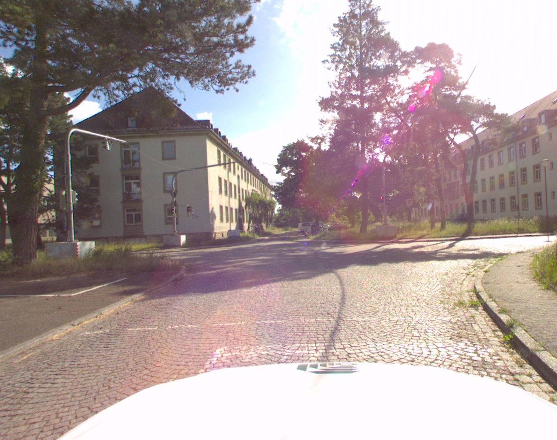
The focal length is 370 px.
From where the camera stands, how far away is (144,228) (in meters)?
42.4

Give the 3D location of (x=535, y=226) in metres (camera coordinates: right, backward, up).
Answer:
(20.11, -26.88, -0.50)

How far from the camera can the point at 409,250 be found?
17.6 meters

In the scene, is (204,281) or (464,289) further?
(204,281)

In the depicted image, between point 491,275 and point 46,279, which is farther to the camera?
point 46,279

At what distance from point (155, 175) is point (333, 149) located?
2007cm

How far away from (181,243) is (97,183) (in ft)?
68.0

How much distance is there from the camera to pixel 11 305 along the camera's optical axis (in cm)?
861

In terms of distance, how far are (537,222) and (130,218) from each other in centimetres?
4110

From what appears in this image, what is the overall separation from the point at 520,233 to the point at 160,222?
34.9 metres

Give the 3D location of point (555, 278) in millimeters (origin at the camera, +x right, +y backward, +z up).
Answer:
(5445, -6695, -1131)

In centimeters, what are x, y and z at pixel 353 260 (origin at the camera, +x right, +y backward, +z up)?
(297, -1427, -158)

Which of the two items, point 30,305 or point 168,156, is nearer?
point 30,305

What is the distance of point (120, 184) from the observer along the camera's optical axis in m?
42.7

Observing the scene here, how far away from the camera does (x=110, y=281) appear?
11691 mm

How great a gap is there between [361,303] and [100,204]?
41808 millimetres

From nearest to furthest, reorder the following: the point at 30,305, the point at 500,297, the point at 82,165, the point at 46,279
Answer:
the point at 500,297 < the point at 30,305 < the point at 46,279 < the point at 82,165

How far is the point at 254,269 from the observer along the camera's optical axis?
1311 cm

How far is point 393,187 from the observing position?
37.5 metres

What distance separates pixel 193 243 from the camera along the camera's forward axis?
3371 cm

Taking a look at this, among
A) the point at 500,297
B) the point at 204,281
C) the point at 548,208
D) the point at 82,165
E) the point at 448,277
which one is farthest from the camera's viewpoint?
the point at 548,208

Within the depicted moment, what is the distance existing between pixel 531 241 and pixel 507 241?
1.22 metres

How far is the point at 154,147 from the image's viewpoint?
42321mm
